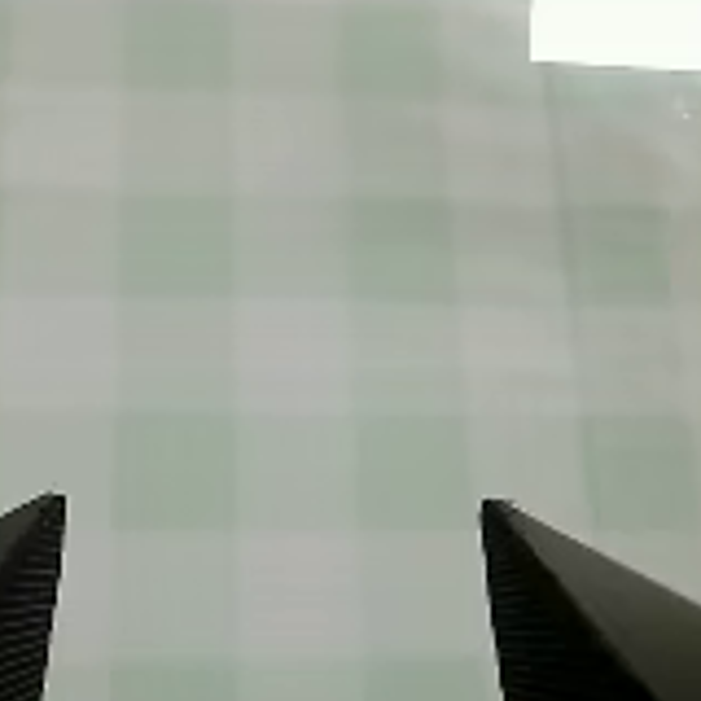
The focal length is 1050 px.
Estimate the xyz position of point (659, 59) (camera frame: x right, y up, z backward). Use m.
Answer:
(0.115, 0.108, -0.401)

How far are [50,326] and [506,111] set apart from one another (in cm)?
18.1

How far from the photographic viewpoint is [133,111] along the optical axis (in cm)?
36.6

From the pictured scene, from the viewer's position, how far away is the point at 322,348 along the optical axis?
35.2 cm

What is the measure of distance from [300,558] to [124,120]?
163mm

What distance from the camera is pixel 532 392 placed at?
1.182 ft

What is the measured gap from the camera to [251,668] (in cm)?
31.9

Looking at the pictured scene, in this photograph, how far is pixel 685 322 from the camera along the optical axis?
0.377m

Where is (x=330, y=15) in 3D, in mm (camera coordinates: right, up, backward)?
(-7, 122, -386)

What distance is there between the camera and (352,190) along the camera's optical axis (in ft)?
1.218

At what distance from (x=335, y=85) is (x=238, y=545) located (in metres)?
0.168

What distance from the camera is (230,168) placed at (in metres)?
0.366

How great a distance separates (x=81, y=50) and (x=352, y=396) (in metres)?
0.155

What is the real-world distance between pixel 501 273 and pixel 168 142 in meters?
0.125

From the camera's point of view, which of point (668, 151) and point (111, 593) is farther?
point (668, 151)

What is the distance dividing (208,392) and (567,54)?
18.5cm

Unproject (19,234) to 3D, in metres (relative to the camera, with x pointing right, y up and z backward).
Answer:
(-0.110, 0.039, -0.347)

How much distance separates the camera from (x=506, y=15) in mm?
398

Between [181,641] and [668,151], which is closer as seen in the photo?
[181,641]

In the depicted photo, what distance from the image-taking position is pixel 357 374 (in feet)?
1.154
